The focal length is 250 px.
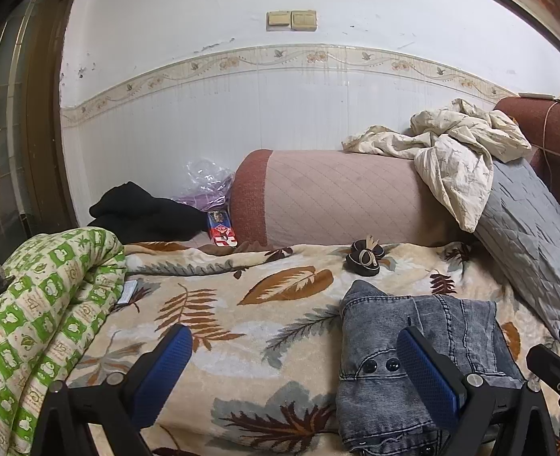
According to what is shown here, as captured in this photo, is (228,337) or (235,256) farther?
(235,256)

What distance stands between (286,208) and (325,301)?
0.26m

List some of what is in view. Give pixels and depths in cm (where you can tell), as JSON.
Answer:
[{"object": "pants", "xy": [373, 372], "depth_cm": 19.9}, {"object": "rolled green-patterned quilt", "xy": [35, 312]}]

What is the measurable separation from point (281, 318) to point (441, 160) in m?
0.52

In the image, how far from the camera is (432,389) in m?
0.06

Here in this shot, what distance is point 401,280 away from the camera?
1.385 ft

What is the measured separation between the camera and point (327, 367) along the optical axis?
0.27m

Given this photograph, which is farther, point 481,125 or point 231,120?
point 231,120

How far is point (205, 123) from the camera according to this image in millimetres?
791

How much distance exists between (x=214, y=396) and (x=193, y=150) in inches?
31.59

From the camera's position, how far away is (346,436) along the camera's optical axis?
0.15 metres

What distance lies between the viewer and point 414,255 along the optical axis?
19.32 inches

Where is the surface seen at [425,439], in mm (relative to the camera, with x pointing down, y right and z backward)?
(180, 126, -124)

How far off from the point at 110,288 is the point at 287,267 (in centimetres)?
35.4

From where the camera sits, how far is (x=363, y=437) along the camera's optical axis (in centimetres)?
14.1

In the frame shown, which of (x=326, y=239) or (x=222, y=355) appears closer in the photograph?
(x=222, y=355)

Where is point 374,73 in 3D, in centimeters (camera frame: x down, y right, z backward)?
(-54.1, 31.4, -68.1)

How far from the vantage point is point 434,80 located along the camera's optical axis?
0.65m
